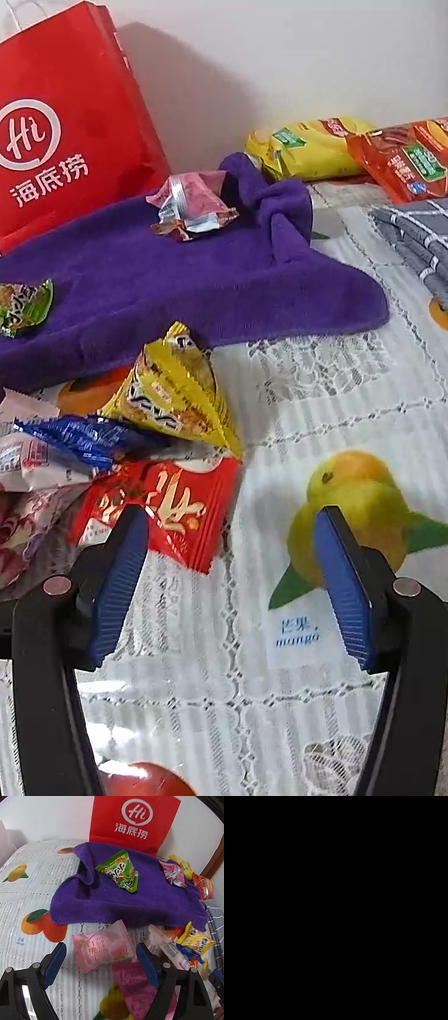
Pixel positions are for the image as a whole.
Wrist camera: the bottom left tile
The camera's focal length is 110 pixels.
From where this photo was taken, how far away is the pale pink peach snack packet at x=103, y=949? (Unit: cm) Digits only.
12.4
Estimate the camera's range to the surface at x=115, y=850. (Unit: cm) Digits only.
26.1
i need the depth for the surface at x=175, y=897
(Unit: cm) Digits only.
25.2
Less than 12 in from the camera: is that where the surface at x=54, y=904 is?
Yep
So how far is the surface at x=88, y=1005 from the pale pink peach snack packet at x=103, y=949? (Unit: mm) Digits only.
82
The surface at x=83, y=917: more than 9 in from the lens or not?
Nope
